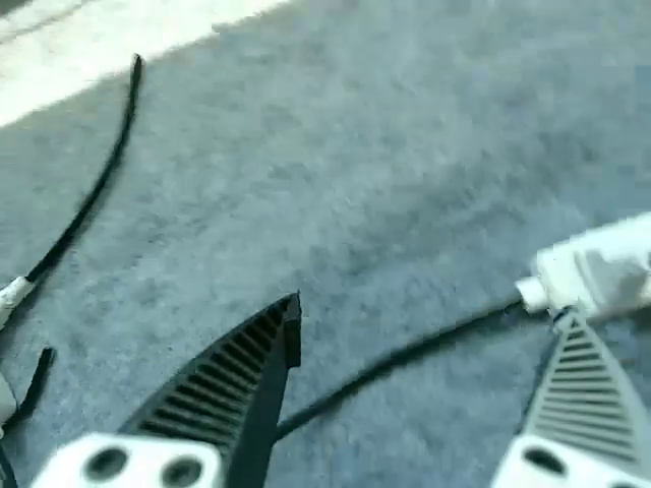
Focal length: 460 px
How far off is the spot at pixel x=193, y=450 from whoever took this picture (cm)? It's about 7.4 cm away.
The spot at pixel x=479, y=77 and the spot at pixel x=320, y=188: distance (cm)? The distance is about 8.7 cm.
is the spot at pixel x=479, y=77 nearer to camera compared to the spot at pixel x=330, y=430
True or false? false
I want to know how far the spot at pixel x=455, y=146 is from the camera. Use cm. 20.0 cm, roughly.
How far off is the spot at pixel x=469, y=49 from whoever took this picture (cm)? Somewhere near 21.4 cm.
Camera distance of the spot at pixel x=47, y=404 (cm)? Approximately 21.2 cm.
